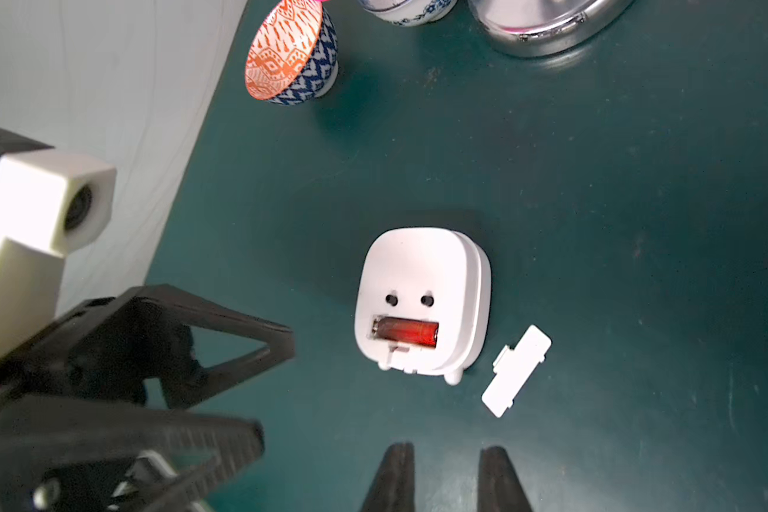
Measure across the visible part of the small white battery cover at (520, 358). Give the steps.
Physical size ≈ 5.9 cm
Opposite edges: (486, 406), (540, 330)
Apparent size = √((540 − 486)² + (406 − 330)²) = 93 px
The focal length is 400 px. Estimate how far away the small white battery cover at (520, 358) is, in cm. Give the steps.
Distance = focal length × physical size ÷ apparent size = 400 × 5.9 ÷ 93 = 25.4 cm
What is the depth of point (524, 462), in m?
0.24
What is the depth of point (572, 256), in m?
0.26
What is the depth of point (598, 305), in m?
0.24
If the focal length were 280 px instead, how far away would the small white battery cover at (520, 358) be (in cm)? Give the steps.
Distance = focal length × physical size ÷ apparent size = 280 × 5.9 ÷ 93 = 17.8 cm
